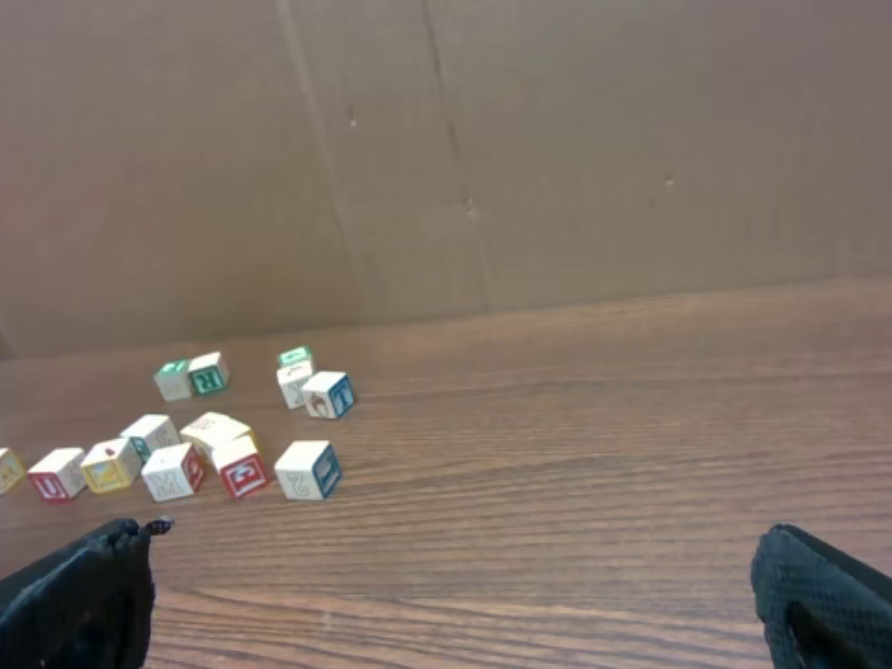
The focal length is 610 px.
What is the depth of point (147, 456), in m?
0.490
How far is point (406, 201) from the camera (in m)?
0.627
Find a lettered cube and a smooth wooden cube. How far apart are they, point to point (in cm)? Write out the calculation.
Lettered cube: pixel (56, 476), depth ≈ 47.7 cm
Smooth wooden cube: pixel (110, 467), depth ≈ 47.9 cm
Offset across the image ≈ 4.3 cm
Depth offset = 47.9 − 47.7 = 0.2 cm
Distance = √(offset across the image² + depth offset²) = √(4.3² + 0.2²) = 4.3 cm
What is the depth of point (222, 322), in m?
0.770
